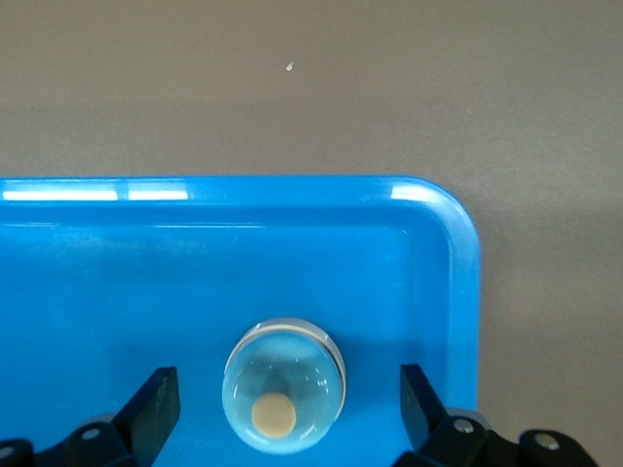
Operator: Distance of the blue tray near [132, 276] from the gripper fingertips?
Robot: The gap from the gripper tips to the blue tray near [132, 276] is around 10.7 centimetres.
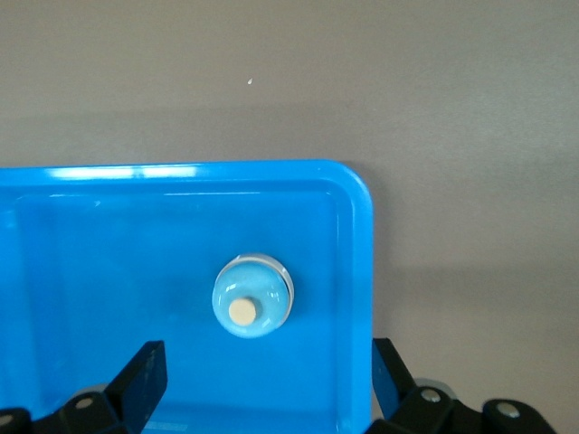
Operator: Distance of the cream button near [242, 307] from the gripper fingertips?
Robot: The gap from the gripper tips to the cream button near [242, 307] is around 8.5 centimetres.
